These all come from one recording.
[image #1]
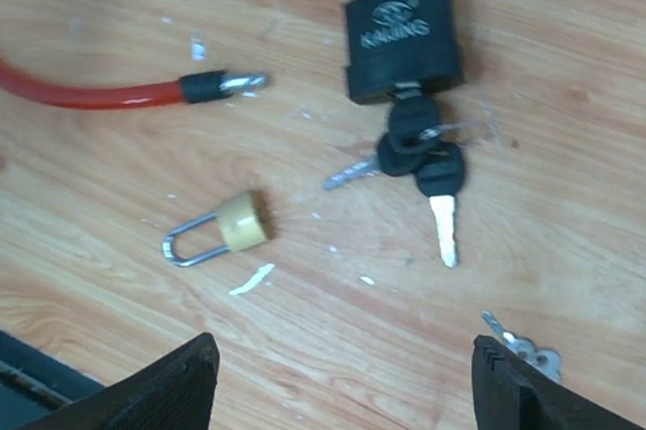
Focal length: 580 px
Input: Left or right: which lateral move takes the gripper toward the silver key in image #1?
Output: Right
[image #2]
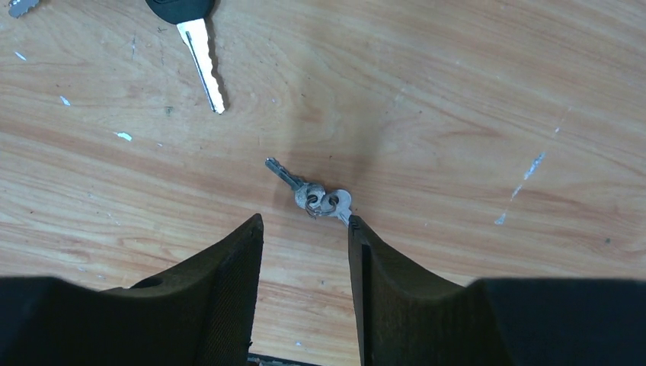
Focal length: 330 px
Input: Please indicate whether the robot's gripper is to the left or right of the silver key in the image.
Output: Right
